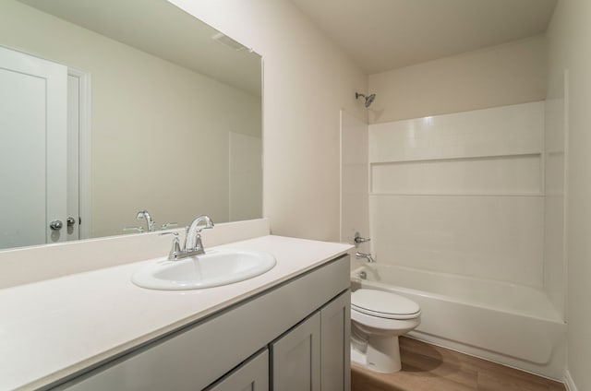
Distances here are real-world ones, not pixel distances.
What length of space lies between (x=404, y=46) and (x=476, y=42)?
1.96ft

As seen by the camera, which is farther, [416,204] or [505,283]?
[416,204]

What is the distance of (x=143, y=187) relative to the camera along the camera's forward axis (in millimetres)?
1073

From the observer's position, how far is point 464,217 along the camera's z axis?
249 cm

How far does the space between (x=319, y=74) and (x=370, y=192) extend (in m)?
1.42

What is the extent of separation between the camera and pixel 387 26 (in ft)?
6.90

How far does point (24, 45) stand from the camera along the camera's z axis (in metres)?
0.80

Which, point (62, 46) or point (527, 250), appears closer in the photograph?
point (62, 46)

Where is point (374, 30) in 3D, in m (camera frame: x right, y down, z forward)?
(0.65, -1.35, 2.16)

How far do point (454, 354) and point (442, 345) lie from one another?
98mm

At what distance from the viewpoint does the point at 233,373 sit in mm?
690

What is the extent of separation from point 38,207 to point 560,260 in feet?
9.03

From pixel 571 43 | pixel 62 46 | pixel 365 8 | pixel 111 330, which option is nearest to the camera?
pixel 111 330

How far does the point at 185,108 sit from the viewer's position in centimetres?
124

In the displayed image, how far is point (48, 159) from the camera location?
847 mm

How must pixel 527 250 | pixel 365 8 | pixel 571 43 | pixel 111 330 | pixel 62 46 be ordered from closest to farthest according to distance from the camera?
pixel 111 330, pixel 62 46, pixel 571 43, pixel 365 8, pixel 527 250

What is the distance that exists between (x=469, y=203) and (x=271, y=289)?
238cm

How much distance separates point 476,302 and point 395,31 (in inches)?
86.7

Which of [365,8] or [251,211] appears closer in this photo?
[251,211]

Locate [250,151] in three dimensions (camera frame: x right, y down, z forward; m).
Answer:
(-0.26, -0.26, 1.54)

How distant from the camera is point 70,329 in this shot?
52 centimetres

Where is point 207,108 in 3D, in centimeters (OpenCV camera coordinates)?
(-45, -44, 134)

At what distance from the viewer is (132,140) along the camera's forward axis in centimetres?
104
